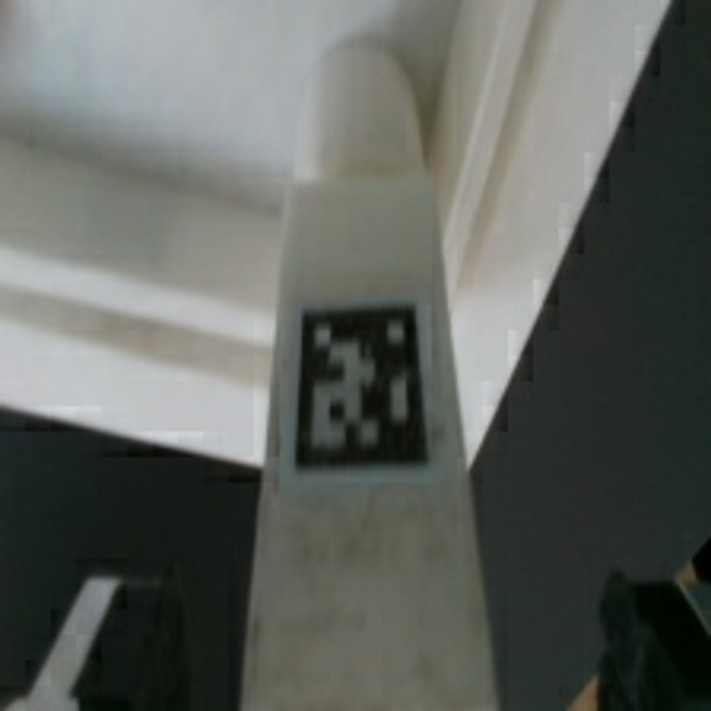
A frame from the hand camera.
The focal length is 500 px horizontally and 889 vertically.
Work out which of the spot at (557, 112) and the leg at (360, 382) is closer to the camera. The leg at (360, 382)
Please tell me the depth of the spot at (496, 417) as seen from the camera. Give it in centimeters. Roughly 19.3 cm
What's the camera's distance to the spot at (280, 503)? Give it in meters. Roughly 0.074 m
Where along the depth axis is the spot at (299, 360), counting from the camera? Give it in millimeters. Roughly 85 mm
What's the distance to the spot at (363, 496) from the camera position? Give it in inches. Roughly 2.9 in
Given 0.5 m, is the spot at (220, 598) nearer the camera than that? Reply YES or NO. YES
